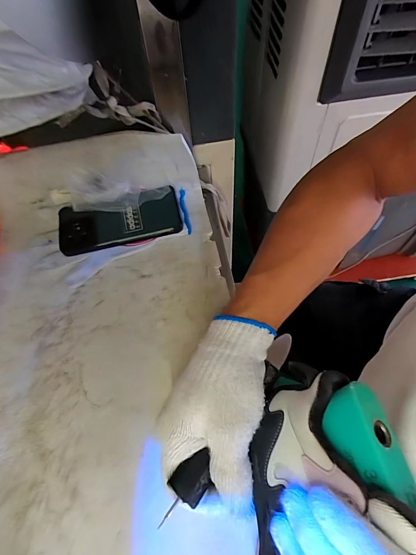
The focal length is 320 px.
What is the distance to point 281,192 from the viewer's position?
80.3 cm

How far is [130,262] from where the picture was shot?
428 millimetres

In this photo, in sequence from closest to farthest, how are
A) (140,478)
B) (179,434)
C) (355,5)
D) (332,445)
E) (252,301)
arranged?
(332,445), (179,434), (252,301), (140,478), (355,5)

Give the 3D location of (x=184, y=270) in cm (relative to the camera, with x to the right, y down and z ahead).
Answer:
(-3.1, -0.9, 41.4)

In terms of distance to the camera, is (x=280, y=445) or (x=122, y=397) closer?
(x=280, y=445)

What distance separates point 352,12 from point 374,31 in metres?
0.059

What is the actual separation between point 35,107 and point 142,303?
0.229 metres

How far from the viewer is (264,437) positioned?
0.261 metres

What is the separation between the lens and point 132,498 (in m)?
0.300

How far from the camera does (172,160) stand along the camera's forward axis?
0.458 metres

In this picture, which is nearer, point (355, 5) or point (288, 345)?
point (288, 345)

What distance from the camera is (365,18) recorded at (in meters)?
0.434

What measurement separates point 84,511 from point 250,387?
200 mm

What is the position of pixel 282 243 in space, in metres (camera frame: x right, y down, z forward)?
(0.069, -0.032, 0.299)

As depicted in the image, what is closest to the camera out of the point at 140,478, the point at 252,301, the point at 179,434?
the point at 179,434

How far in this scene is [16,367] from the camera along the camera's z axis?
14.22 inches

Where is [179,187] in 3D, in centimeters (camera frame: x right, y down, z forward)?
(-4.2, -13.4, 48.0)

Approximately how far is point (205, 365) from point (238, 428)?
5.1 centimetres

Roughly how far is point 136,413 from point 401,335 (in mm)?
262

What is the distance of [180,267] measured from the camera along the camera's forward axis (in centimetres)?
41.7

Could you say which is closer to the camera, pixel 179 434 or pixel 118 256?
pixel 179 434

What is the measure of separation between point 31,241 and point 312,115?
51.3 cm

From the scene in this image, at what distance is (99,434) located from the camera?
0.327m
